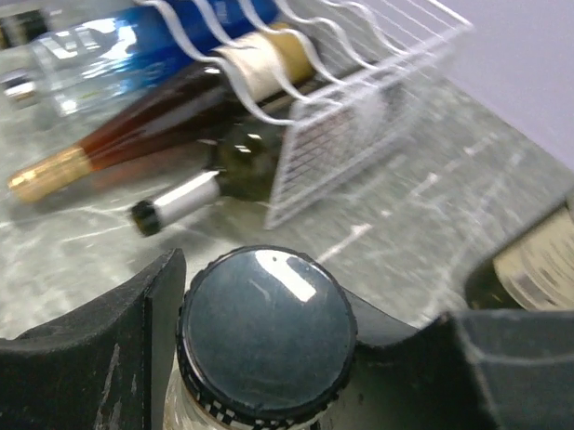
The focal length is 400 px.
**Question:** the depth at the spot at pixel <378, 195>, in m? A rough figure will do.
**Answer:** Approx. 0.43 m

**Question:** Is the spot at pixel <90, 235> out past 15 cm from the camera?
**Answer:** Yes

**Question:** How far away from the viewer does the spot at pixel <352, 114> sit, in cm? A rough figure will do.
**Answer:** Approx. 34 cm

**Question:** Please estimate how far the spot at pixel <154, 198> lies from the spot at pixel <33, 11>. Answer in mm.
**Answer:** Approx. 267 mm

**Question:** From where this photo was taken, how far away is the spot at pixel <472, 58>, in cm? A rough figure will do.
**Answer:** Approx. 54 cm

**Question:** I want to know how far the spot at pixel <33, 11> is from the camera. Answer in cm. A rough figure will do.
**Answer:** Approx. 39 cm

